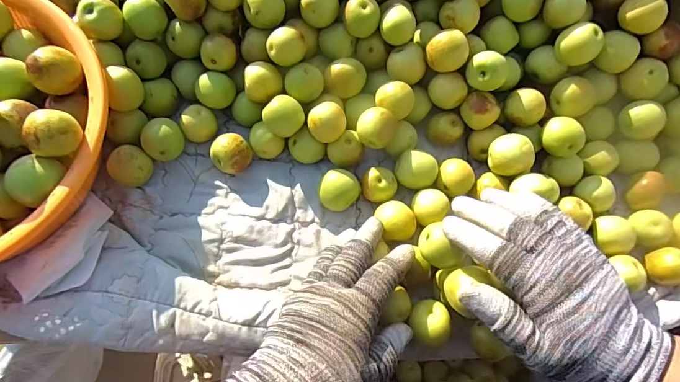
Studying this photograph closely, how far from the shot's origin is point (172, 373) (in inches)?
25.42

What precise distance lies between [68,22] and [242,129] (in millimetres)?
171

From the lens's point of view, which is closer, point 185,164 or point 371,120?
point 371,120

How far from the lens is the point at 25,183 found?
1.023ft

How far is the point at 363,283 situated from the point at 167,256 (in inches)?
7.09

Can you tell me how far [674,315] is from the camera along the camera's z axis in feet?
1.219

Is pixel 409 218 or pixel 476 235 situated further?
pixel 409 218

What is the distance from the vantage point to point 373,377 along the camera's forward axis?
28.0 centimetres

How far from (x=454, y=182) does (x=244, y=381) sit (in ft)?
0.792

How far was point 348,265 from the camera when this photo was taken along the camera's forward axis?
0.323 meters

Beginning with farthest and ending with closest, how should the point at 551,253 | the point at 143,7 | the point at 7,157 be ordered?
the point at 143,7
the point at 7,157
the point at 551,253

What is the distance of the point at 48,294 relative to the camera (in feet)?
1.120

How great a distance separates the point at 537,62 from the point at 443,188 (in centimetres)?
15.7

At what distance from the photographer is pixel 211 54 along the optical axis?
388mm

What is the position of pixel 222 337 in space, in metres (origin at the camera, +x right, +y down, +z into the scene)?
(-0.096, 0.120, 0.344)

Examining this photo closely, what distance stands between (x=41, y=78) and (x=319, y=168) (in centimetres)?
23.9

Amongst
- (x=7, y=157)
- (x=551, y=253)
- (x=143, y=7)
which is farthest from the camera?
(x=143, y=7)

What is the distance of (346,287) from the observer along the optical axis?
31.2 cm

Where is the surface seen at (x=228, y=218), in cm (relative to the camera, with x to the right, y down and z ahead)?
(-10.4, 2.6, 39.1)

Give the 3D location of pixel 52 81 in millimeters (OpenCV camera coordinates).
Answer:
(-228, -87, 333)

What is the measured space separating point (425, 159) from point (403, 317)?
14.1 centimetres

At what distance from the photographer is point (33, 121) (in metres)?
0.304
